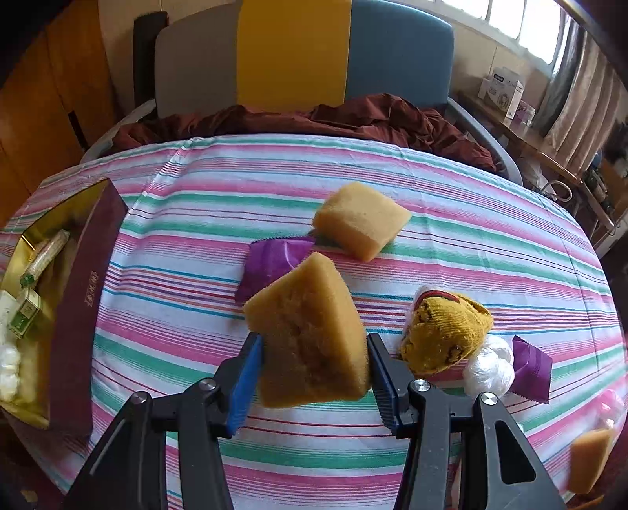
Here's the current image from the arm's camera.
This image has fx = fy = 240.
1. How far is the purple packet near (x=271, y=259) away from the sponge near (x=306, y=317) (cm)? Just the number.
6.9
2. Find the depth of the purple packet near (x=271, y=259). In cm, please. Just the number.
16.4
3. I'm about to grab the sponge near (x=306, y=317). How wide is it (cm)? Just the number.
4.8
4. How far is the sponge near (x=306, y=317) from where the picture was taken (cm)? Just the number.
10.8
